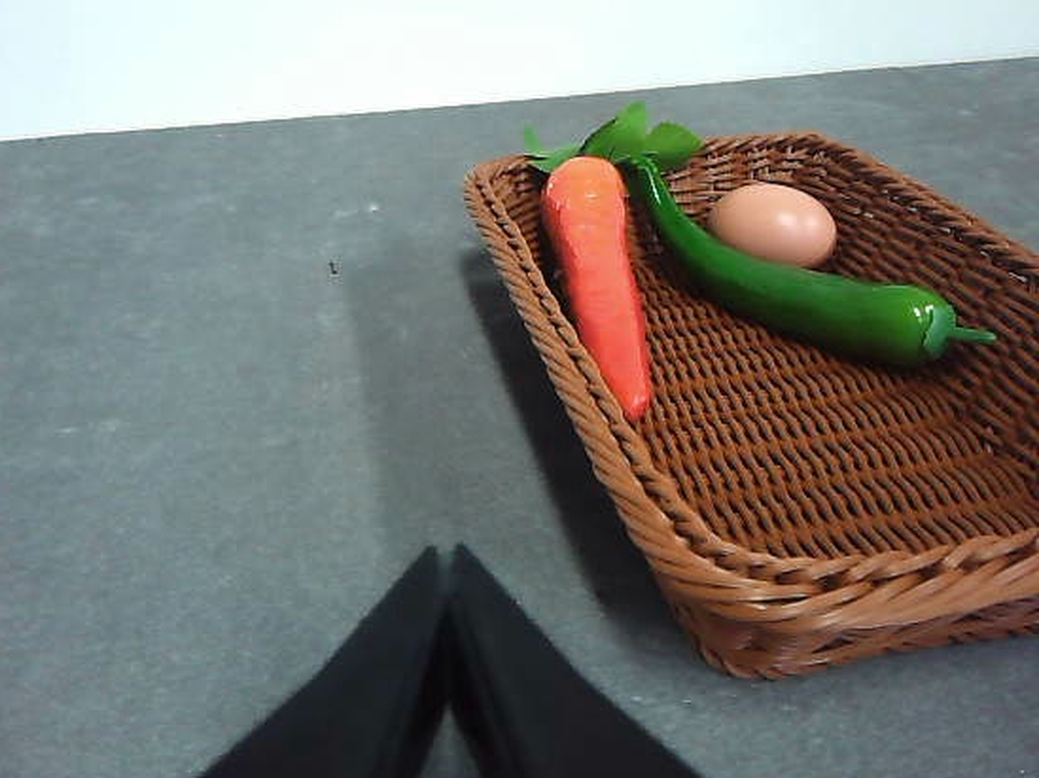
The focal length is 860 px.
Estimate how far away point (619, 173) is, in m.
0.423
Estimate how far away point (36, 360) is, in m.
0.411
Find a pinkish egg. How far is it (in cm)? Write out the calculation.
Location: (773, 222)
Edge pixels: (713, 204), (835, 241)
Apparent span = √((835 - 713)² + (241 - 204)²) = 127 px
True span ≈ 5.9 cm
Depth = focal length × true span / apparent span = 860 × 5.9 / 127 = 40.0 cm
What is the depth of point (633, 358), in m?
0.331
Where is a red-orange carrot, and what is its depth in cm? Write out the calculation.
Location: (598, 277)
Edge pixels: (567, 294), (636, 283)
Apparent span = √((636 - 567)² + (294 - 283)²) = 70 px
True span ≈ 3.0 cm
Depth = focal length × true span / apparent span = 860 × 3.0 / 70 = 36.9 cm
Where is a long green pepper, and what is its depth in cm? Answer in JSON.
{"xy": [793, 296], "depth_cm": 36.8}
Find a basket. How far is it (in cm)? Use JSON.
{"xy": [812, 591], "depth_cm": 19.2}
